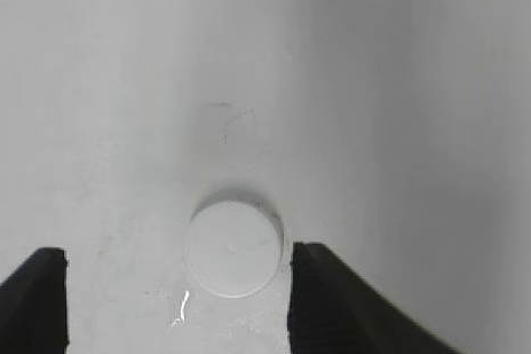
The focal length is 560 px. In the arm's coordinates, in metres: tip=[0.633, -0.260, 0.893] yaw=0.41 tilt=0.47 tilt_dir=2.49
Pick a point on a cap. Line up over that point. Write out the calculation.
Cap: at (236, 248)
Going straight down, the gripper lands at: (237, 228)
Error right in the picture ≈ 0.000 m
Error up in the picture ≈ -0.008 m
Picture right, in the arm's axes = (cos(yaw), sin(yaw)) = (cos(0.41), sin(0.41)) = (0.917, 0.399)
Picture up, in the arm's axes = (-sin(yaw), cos(yaw)) = (-0.399, 0.917)
Move = error right · picture right + error up · picture up = 0.000 · (0.917, 0.399) + (-0.008) · (-0.399, 0.917) = (0.003, -0.007) m
New position = tip + move = (0.633, -0.260) + (0.003, -0.007) = (0.636, -0.267) m
Length of the move = √(0.003² + (-0.007)²) = 0.008 m
Lined up to begin with (within 0.02 m)? 0.008 < 0.02, so yes
